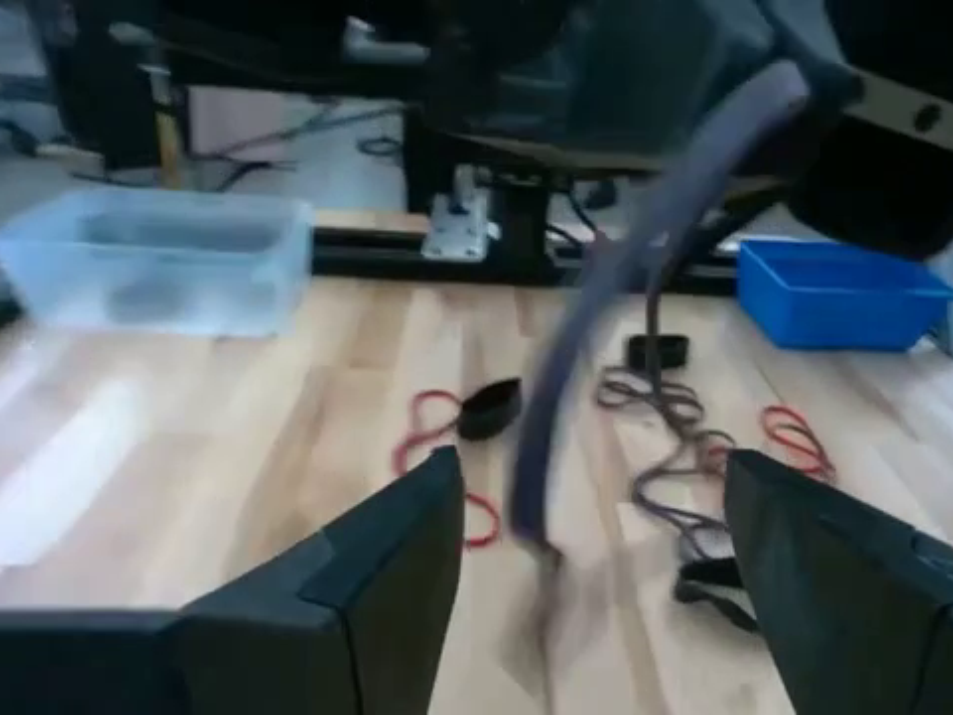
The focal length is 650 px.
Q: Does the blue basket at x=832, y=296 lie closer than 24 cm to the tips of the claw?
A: no
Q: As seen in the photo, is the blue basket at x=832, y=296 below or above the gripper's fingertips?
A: above
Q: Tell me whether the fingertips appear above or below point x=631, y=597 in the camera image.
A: above
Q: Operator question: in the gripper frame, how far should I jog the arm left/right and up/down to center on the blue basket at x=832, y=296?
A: 21.3 cm to the right / 6.5 cm down
